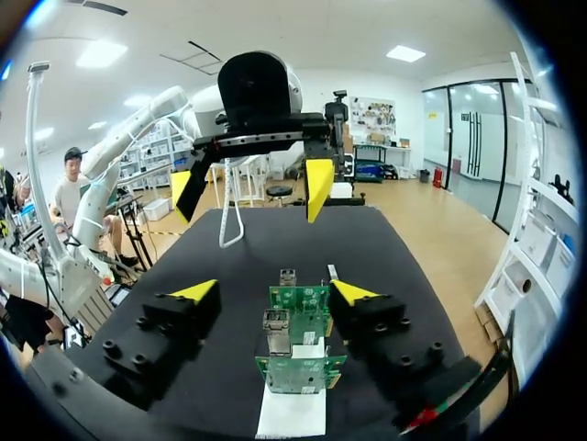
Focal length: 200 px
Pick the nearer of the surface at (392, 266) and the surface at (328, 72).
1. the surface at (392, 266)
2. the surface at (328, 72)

1

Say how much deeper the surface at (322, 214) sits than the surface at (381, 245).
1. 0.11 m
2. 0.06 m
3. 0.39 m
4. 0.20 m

4

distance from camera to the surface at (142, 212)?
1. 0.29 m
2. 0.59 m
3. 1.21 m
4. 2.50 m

4

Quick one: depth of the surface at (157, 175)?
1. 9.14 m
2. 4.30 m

2

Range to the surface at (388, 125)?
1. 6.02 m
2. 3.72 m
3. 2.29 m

2

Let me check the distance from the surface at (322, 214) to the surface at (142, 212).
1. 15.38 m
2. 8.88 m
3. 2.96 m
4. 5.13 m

3

